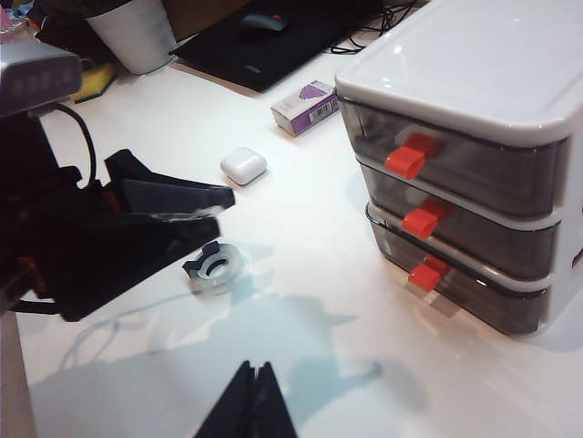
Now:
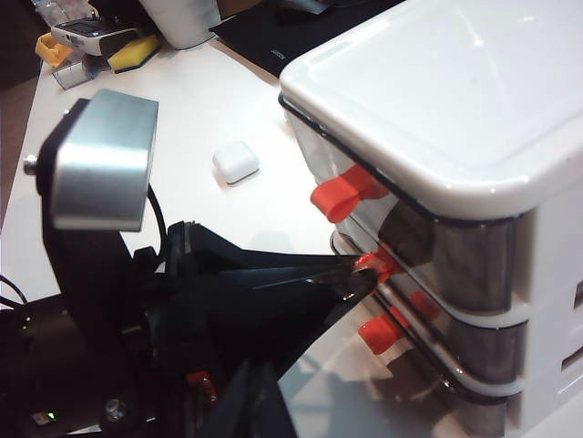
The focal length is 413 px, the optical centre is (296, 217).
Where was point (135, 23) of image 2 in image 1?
[85, 54]
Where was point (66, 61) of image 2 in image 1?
hidden
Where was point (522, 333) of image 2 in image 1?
[555, 233]
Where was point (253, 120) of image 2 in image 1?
[242, 130]
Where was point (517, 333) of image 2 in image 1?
[553, 233]
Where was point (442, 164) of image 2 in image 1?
[507, 116]
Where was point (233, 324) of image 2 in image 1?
moved
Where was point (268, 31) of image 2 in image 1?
[232, 49]
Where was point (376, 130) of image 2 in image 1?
[446, 103]
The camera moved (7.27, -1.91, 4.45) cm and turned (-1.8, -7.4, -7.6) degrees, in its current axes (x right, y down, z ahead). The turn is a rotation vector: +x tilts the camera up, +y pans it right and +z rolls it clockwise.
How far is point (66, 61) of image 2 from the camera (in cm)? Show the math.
Same point in image 1: hidden, so can't triangulate
Depth ≈ 101.6 cm
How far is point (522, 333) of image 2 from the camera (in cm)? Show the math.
Same point in image 1: (555, 233)
Lens distortion: small
Corrected for the turn = (555, 233) rotated by (1.8, 7.4, 7.6) degrees = (631, 262)
Parallax in x = 631 - 522 = 109 px
Pixels from centre = 631 - 296 = 335 px
Depth = (focal length × move right - pixels from centre × move ahead) / parallax = (413 × 7.27 - 335 × 4.45) / 109 = (3002.51 - 1490.75) / 109 = 1511.76 / 109 = 13.9 cm
